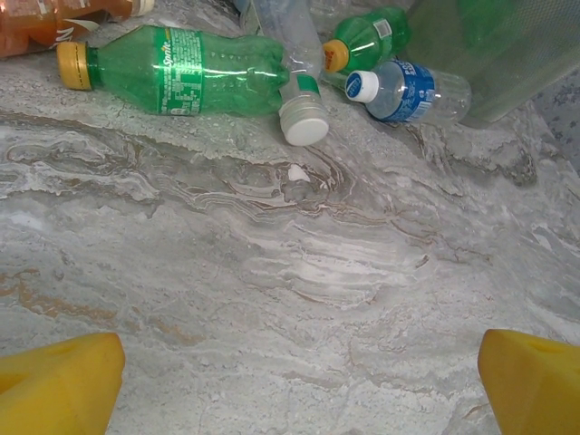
The in-plane displacement between the gripper axis and the blue-labelled bottle at 400,91 amounts to 0.104 m to the right and 0.033 m up.
Measured from the camera, the blue-labelled bottle at 400,91 is 0.365 m away.
Between the brown bottle at 33,24 and the small green bottle at 166,70, the end effector is closest to the small green bottle.
